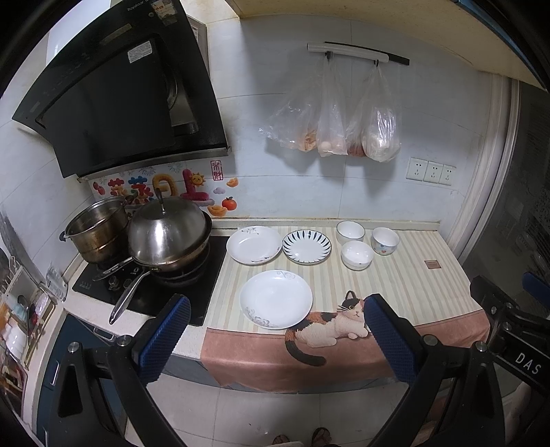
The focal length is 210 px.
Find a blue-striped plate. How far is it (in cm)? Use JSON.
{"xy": [307, 246], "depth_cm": 78.1}
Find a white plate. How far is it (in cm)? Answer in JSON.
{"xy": [254, 244], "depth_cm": 79.5}
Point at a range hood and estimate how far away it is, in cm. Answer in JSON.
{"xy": [120, 96], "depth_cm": 30.1}
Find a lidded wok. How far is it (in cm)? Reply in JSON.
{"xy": [168, 237], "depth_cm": 49.1}
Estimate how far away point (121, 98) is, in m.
0.307
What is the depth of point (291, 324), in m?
0.514
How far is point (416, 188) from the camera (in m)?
0.712
